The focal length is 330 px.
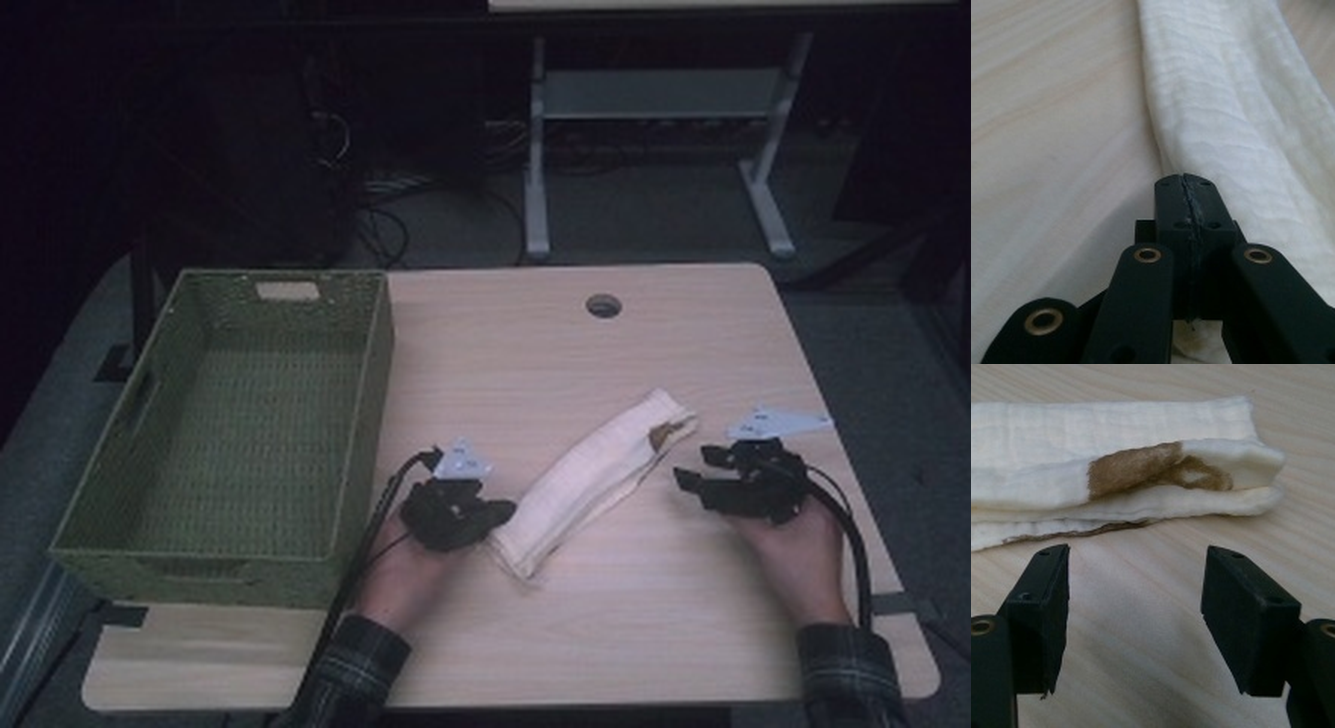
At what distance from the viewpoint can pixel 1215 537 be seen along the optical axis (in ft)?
0.476

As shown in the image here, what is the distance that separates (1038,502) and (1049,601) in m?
0.079

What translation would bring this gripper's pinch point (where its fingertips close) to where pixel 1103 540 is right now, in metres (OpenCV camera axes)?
(-0.013, -0.009, 0.026)

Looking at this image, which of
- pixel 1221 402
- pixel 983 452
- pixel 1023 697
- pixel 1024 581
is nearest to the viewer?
pixel 1024 581

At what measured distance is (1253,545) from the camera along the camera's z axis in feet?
0.474

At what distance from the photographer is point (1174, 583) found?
0.131m

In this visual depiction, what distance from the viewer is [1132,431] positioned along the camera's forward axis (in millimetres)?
176

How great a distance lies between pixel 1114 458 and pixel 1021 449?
0.189 feet

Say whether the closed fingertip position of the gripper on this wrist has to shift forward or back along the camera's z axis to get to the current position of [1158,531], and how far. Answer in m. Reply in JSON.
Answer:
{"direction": "forward", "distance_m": 0.031}

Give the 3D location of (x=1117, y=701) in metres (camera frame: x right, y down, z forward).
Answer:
(-0.012, 0.051, 0.106)

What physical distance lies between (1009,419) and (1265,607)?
166 millimetres

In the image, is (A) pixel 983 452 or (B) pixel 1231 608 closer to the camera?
(B) pixel 1231 608

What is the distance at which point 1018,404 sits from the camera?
18.0 centimetres

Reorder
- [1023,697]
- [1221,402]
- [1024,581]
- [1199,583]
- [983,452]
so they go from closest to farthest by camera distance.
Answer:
[1024,581] < [1023,697] < [1199,583] < [983,452] < [1221,402]

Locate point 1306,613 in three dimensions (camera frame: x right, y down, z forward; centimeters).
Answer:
(5.6, 2.5, 13.0)

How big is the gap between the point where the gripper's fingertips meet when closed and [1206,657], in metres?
0.042

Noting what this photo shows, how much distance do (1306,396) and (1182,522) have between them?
0.395 feet

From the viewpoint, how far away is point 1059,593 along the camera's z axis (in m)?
0.080

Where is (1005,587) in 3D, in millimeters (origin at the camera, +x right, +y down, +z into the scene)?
(-58, 16, 123)

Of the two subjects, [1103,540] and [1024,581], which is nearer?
[1024,581]

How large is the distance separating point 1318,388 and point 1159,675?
0.191m

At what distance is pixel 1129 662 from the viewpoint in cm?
11.4

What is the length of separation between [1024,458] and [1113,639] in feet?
0.331

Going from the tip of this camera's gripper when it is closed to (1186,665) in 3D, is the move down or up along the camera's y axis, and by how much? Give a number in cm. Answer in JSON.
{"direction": "down", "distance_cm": 3.4}

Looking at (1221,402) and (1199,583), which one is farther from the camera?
(1221,402)

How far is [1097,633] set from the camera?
0.386 feet

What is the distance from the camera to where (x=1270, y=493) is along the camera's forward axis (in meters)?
0.152
